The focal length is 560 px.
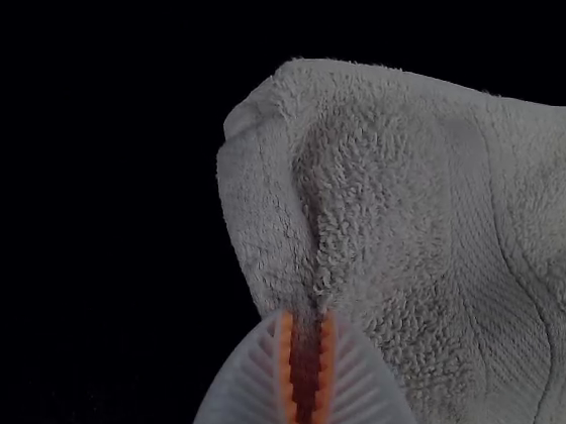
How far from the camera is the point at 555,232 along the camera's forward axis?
0.506ft

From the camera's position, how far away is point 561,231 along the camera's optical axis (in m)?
0.154

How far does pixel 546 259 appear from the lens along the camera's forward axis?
0.503ft

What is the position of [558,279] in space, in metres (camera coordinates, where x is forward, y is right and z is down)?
(0.152, 0.084, 0.020)

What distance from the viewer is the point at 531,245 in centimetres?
15.4

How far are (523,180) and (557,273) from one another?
31 millimetres

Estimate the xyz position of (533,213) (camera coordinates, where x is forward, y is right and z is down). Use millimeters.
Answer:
(155, 76, 0)

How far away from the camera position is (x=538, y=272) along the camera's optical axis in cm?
15.3

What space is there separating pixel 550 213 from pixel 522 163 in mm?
18

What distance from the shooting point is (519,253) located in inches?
6.07

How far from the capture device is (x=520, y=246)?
0.154 m

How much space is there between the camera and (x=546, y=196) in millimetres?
156

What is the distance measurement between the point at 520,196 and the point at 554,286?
0.030 m

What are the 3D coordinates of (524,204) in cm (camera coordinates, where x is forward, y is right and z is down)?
(15.6, 7.3, -0.3)

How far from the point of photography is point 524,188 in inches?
6.16
